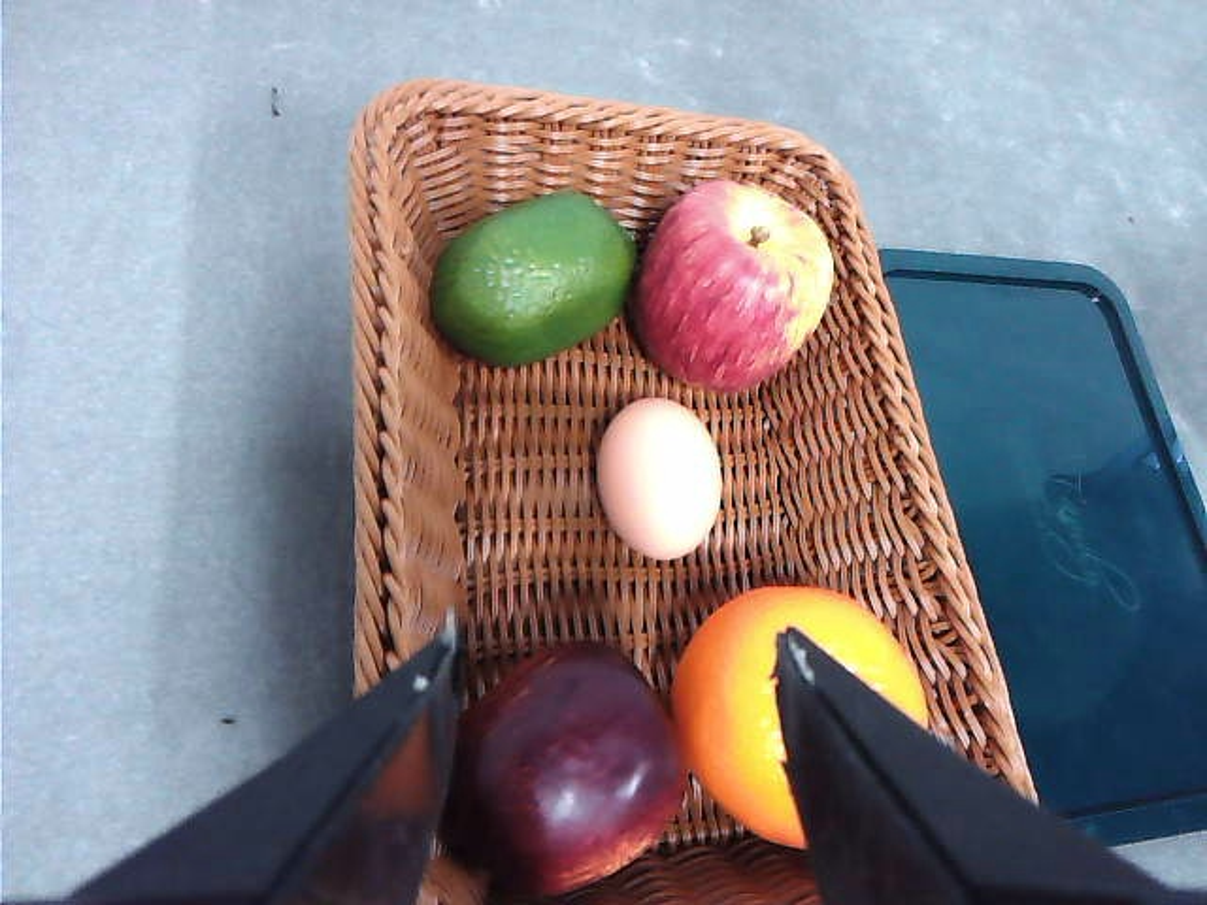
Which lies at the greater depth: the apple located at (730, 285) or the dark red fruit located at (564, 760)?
The apple.
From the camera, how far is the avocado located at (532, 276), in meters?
0.290 meters.
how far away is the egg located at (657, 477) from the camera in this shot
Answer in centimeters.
29.0 centimeters.
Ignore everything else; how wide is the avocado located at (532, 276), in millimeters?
52 millimeters.
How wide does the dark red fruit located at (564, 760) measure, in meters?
0.068 meters.
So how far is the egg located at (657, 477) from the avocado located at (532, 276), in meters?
0.080 meters.
